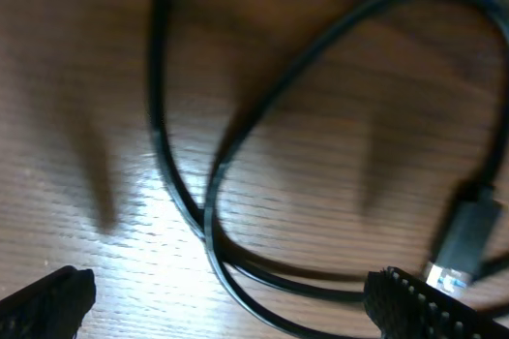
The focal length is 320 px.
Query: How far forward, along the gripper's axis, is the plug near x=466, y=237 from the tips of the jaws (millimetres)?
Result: 20
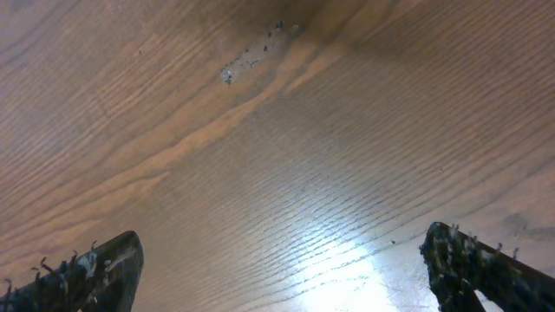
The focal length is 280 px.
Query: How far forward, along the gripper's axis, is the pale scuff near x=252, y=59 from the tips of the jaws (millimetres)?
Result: 192
